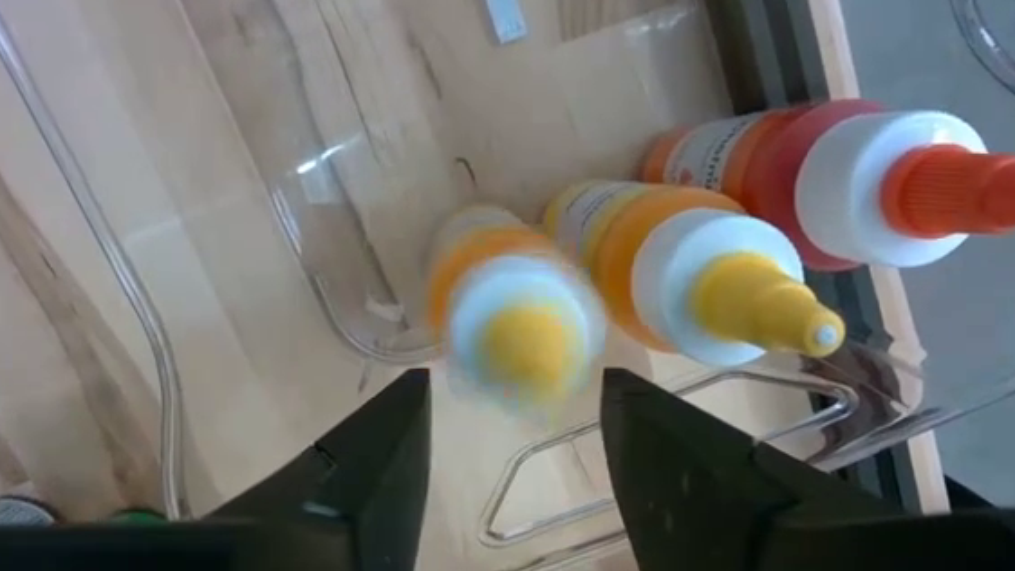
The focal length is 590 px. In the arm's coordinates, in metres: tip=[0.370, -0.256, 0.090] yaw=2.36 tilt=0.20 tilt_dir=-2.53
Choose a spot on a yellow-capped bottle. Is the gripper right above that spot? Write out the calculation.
Yellow-capped bottle: at (508, 322)
Spot straight below the gripper: (528, 402)
Gap right in the picture: about -0.005 m
Gap up in the picture: about 0.016 m
Picture right, in the arm's axes = (cos(yaw), sin(yaw)) = (cos(2.36), sin(2.36)) = (-0.710, 0.704)
Picture up, in the arm's axes = (-sin(yaw), cos(yaw)) = (-0.704, -0.710)
Move = gap right * picture right + gap up * picture up = -0.005 * (-0.710, 0.704) + 0.016 * (-0.704, -0.710) = (-0.008, -0.015) m
Target = tip + move = (0.370, -0.256) + (-0.008, -0.015) = (0.362, -0.271) m
Distance to move = sqrt((-0.008)^2 + (-0.015)^2) = 0.017 m
Lined up (within 0.02 m)? 0.017 < 0.02, so yes
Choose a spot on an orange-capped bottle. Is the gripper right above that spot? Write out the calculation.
Orange-capped bottle: at (837, 168)
Spot straight below the gripper: (528, 402)
Gap right in the picture: about 0.053 m
Gap up in the picture: about 0.043 m
Picture right, in the arm's axes = (cos(yaw), sin(yaw)) = (cos(2.36), sin(2.36)) = (-0.710, 0.704)
Picture up, in the arm's axes = (-sin(yaw), cos(yaw)) = (-0.704, -0.710)
Move = gap right * picture right + gap up * picture up = 0.053 * (-0.710, 0.704) + 0.043 * (-0.704, -0.710) = (-0.068, 0.007) m
Target = tip + move = (0.370, -0.256) + (-0.068, 0.007) = (0.302, -0.249) m
Distance to move = sqrt((-0.068)^2 + 0.007^2) = 0.068 m
Lined up (within 0.02 m)? 0.068 >= 0.02, so no
